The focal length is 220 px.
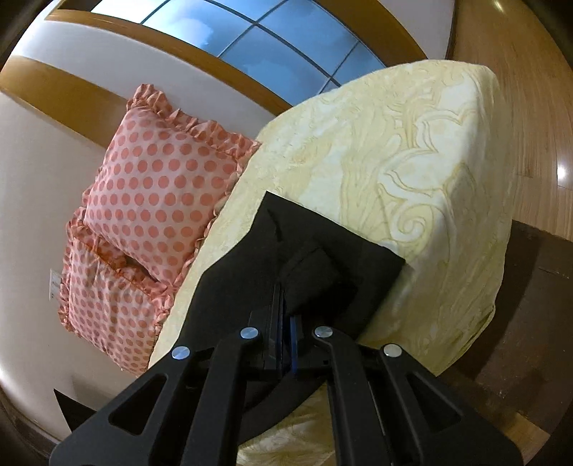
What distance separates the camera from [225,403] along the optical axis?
0.145 ft

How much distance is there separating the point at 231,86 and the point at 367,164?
25.62 inches

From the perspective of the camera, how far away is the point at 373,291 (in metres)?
0.090

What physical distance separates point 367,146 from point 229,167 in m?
0.386

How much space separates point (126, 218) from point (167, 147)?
0.631 ft

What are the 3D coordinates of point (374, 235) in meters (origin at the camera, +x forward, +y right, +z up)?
(0.105, 0.045, -0.001)

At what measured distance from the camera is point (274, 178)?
260mm

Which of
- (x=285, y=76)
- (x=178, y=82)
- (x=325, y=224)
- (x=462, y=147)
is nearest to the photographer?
(x=462, y=147)

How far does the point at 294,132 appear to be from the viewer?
0.281m

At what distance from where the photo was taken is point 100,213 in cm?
42.0

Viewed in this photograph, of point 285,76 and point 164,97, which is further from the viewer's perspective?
point 285,76

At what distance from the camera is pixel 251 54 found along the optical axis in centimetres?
81.8

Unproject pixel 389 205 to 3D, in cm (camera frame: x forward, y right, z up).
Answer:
(10.5, 5.3, 1.4)

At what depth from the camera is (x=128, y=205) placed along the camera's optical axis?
1.383ft

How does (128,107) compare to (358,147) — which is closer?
(358,147)

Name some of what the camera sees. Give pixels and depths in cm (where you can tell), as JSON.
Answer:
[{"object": "pants", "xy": [315, 265]}, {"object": "yellow patterned cover", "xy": [405, 151], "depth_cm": 10.8}]

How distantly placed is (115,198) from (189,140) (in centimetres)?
23.3

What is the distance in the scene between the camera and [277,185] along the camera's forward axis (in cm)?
24.1
